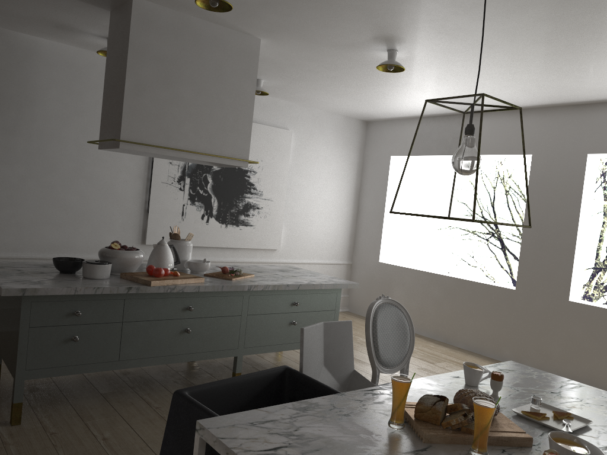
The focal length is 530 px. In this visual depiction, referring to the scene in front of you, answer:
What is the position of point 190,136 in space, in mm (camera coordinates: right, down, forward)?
(-727, -586, 3386)

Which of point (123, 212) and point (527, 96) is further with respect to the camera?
point (123, 212)

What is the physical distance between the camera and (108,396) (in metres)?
3.16

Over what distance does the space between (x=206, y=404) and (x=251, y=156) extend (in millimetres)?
3885

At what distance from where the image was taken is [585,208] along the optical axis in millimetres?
4522

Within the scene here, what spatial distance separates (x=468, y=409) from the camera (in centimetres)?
170

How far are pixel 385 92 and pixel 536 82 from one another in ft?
4.35

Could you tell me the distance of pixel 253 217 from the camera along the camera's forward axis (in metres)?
5.58

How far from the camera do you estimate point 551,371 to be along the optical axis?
15.0ft

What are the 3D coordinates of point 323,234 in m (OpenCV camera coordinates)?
(0.24, 0.08, 6.27)

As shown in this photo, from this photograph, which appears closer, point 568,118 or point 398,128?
point 568,118

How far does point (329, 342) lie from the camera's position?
7.94ft

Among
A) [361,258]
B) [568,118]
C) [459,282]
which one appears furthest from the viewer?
[361,258]

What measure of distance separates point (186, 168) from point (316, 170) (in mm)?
1659

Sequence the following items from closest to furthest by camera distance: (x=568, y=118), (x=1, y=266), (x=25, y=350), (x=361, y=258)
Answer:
1. (x=25, y=350)
2. (x=1, y=266)
3. (x=568, y=118)
4. (x=361, y=258)

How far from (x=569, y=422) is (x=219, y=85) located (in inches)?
108

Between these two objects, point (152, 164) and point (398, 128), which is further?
point (398, 128)

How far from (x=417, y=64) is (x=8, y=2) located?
2.80 m

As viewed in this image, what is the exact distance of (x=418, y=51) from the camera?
354cm

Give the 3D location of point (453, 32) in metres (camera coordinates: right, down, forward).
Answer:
(0.89, -1.16, 3.12)

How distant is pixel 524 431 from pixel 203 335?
2069 mm

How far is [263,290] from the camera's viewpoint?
3411mm

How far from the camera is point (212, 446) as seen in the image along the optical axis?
1.51 meters
